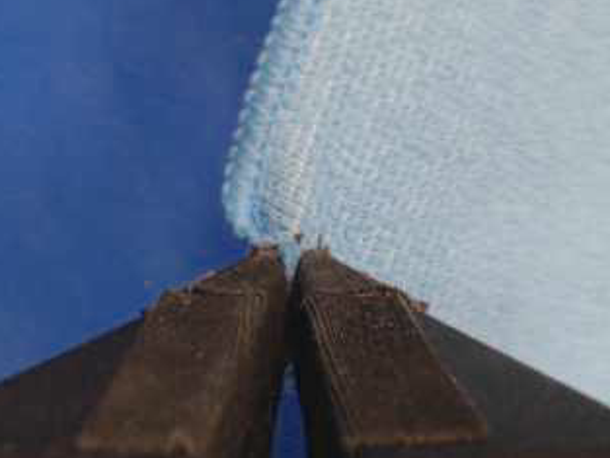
distance from camera to pixel (86, 310) (cm): 22.0
pixel (345, 416) camera distance (cm): 9.8
lens-to-pixel (521, 427) distance (cm): 9.6
deeper object, pixel (540, 312) vs pixel (34, 326): pixel (34, 326)
